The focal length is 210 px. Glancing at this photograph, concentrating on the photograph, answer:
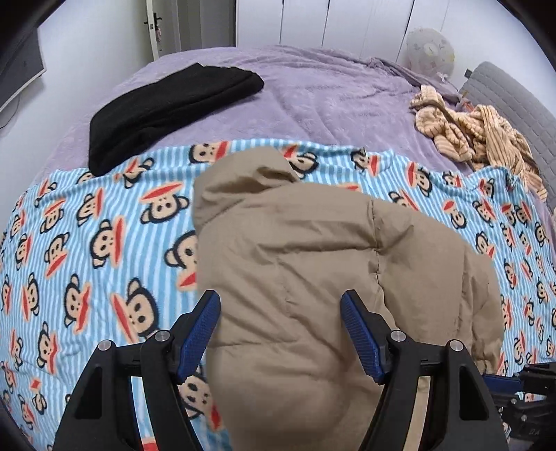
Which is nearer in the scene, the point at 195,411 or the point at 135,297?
the point at 195,411

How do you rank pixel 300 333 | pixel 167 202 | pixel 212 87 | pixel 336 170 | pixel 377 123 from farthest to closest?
pixel 377 123, pixel 212 87, pixel 336 170, pixel 167 202, pixel 300 333

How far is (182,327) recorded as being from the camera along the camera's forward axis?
7.8 cm

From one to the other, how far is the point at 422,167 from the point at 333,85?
415 millimetres

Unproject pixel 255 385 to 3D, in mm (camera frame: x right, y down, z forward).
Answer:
(-15, 88, 104)

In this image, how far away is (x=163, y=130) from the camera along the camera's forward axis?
0.357 m

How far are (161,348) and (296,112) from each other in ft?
1.651

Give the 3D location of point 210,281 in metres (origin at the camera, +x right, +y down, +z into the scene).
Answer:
(-0.051, 0.032, 0.149)

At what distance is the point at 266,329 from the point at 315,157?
0.304 m

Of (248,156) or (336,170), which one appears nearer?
(248,156)

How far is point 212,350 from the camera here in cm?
12.8

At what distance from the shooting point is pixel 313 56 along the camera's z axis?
2.413ft

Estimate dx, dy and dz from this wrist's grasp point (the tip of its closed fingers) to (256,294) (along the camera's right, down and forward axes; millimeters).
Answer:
(-15, 1, 2)

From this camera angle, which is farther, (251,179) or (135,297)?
(135,297)

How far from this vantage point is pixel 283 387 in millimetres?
100

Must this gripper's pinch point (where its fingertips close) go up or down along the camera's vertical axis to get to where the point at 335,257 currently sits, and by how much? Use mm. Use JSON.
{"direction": "up", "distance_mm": 22}

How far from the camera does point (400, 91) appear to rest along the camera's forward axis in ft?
2.252

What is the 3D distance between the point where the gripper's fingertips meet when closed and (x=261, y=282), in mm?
14

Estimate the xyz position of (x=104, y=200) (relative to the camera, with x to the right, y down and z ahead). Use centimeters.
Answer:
(-29.3, -6.2, 26.6)

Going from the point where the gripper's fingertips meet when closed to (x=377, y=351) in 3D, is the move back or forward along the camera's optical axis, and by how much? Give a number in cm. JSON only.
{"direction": "back", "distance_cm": 6.5}

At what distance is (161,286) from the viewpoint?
0.707 ft

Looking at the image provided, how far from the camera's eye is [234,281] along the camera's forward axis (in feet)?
0.456

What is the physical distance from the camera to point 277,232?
0.148 m

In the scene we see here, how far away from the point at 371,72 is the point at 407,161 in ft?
2.409

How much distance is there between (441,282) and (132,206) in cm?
38.2

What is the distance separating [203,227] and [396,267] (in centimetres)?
16.2

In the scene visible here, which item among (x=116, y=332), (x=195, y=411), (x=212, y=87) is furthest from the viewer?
(x=212, y=87)
